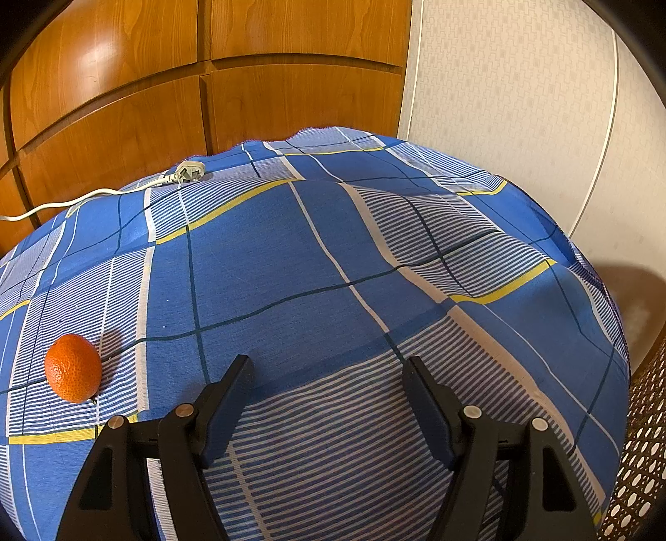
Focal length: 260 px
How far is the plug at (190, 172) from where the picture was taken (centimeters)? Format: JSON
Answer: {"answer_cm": 24.9}
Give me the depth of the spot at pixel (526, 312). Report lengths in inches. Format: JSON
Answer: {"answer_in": 5.7}
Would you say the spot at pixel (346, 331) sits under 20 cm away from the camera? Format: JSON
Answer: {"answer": true}
